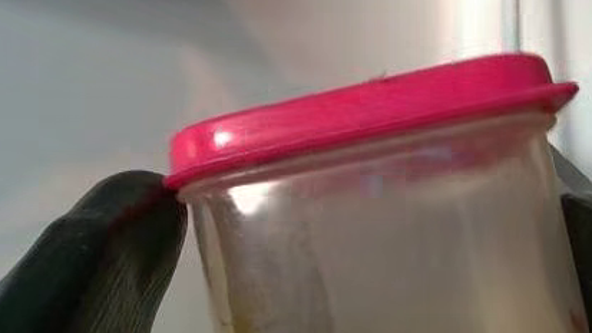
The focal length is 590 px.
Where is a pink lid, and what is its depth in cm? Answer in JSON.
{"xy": [490, 86], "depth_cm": 7.5}
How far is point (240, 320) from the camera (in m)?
0.088
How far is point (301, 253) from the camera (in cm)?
8.5
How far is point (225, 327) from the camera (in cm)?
9.0
